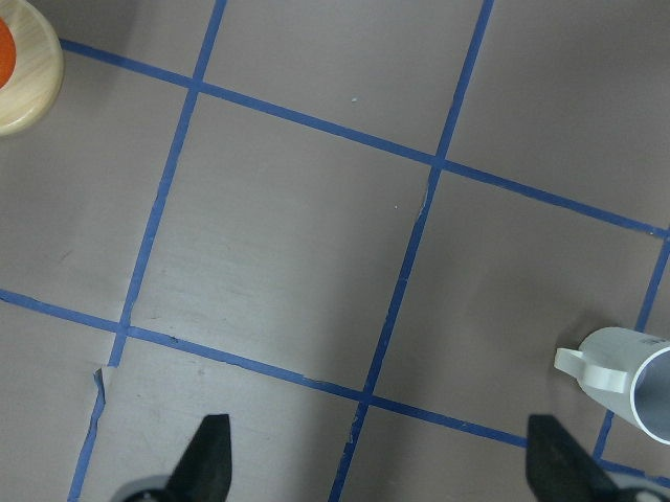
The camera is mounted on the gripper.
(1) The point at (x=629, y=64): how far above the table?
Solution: 0.0 centimetres
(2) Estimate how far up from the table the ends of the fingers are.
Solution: 30.8 centimetres
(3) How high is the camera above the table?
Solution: 46.5 centimetres
